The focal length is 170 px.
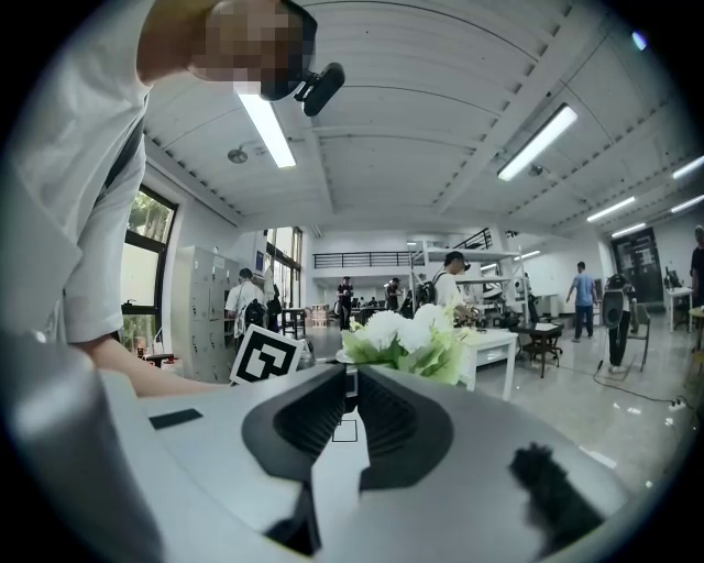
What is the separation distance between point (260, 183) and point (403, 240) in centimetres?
394.1

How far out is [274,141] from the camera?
3.694ft

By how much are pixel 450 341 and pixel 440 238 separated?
251.90 inches

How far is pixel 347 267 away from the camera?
186.69 inches

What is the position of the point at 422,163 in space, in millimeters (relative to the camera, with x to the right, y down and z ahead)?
(926, -1585, 1856)

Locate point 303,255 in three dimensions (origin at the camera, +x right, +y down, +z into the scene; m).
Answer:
(-1.534, -0.766, 4.833)

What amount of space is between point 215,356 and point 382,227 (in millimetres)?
3858

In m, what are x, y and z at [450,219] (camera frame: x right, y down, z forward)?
(1.887, -1.209, 2.865)

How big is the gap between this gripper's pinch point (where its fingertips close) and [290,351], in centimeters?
8.9

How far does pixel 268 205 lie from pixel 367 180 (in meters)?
1.819

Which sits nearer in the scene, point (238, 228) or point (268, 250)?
point (238, 228)

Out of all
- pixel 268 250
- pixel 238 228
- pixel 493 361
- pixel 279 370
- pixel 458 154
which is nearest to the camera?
pixel 279 370

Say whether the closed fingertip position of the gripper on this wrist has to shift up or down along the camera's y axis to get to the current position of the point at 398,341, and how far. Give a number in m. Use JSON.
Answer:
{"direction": "down", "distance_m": 0.028}

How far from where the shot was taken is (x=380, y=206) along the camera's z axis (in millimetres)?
2861

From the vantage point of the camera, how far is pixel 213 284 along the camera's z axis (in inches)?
74.01

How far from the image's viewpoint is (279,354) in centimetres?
16.2

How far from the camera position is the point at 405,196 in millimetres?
2632

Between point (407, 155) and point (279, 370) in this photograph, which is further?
point (407, 155)

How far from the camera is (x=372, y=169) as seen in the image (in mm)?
2029

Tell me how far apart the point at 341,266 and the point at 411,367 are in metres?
4.624

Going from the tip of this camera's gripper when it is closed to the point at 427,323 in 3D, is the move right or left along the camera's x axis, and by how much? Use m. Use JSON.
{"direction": "right", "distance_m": 0.106}

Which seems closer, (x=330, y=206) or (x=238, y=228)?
(x=330, y=206)

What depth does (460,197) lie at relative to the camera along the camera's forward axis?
253.9 cm

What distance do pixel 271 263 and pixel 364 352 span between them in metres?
4.822

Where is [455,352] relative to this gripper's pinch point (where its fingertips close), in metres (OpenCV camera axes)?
(0.131, 0.034, 0.067)

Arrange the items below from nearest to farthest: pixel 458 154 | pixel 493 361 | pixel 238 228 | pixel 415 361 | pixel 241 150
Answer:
pixel 415 361
pixel 241 150
pixel 458 154
pixel 493 361
pixel 238 228

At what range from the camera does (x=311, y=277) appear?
4951 millimetres
